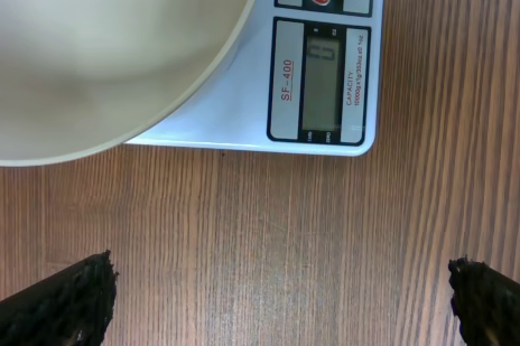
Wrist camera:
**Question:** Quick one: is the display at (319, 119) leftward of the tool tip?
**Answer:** no

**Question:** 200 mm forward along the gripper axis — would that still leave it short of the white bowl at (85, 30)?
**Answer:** no

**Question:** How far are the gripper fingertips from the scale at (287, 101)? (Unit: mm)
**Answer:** roughly 120 mm

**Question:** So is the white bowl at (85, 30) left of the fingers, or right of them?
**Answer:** left

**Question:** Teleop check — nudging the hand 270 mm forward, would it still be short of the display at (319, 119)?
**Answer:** no

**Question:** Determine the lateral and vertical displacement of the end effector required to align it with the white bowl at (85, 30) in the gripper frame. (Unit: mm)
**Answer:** left: 101 mm, up: 46 mm

